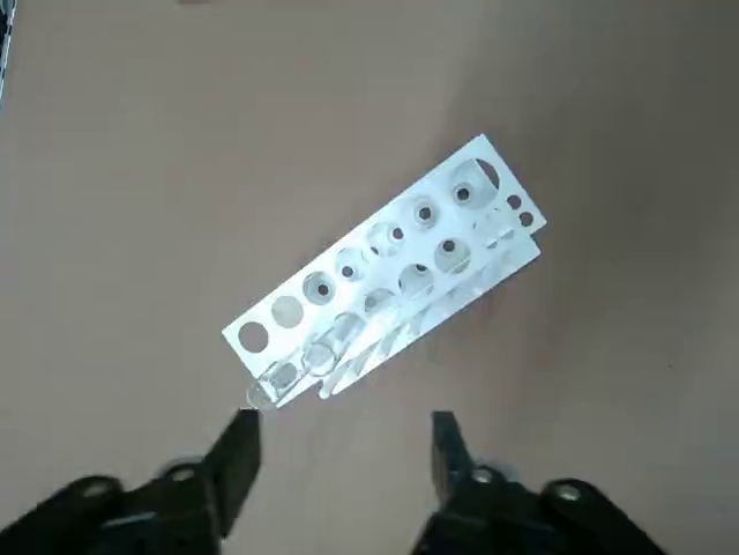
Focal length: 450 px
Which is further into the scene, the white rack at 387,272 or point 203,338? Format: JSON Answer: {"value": "point 203,338"}
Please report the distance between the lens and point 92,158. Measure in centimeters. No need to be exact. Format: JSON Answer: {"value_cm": 42}
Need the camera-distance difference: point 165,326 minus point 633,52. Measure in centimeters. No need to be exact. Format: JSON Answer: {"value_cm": 9}
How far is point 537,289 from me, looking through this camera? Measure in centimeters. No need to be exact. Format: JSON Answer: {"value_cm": 37}
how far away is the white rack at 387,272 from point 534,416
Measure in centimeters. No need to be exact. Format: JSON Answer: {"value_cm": 20}
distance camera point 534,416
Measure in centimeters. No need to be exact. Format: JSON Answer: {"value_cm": 39}
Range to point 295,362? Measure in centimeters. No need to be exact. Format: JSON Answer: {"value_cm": 31}
